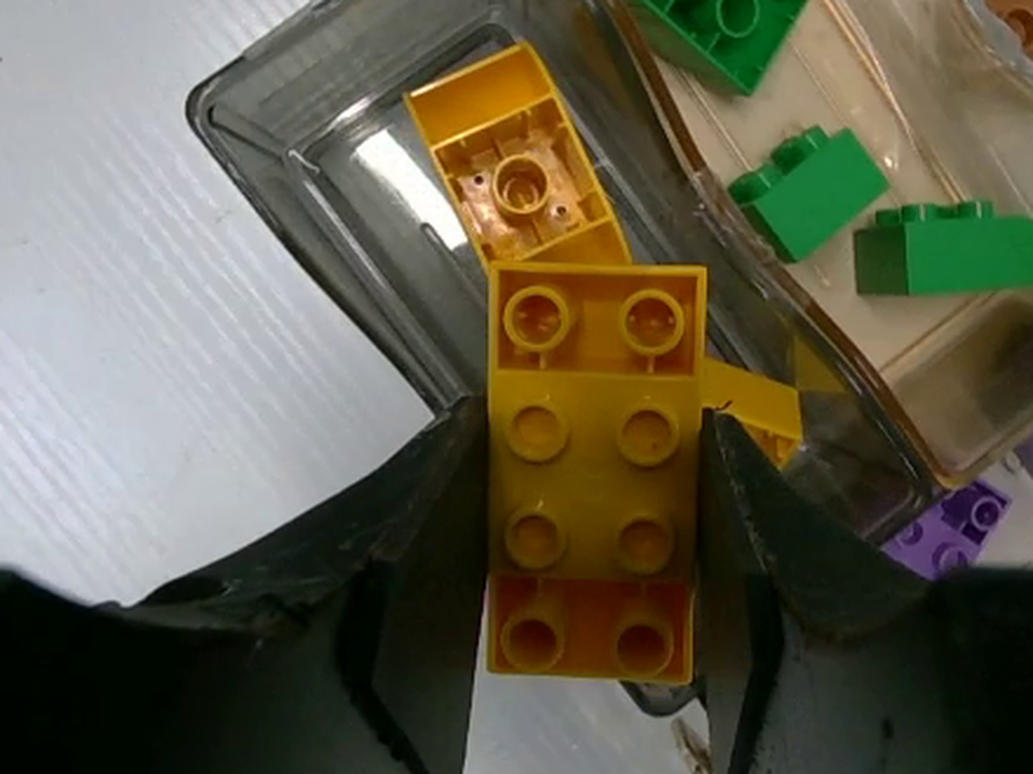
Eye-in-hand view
Operator: Going by the picture alone, is the yellow brick at [597, 345] up or down from the yellow lego at [503, 141]? One word.
Robot: down
Operator: Is the yellow brick at [597, 345] too wide to fit between the fingers when they open to 0.06 m? Return a boolean.
Robot: false
Operator: With the camera as the reference point, is the yellow lego at [503, 141] closer or farther than the yellow brick at [597, 345]?
Robot: farther
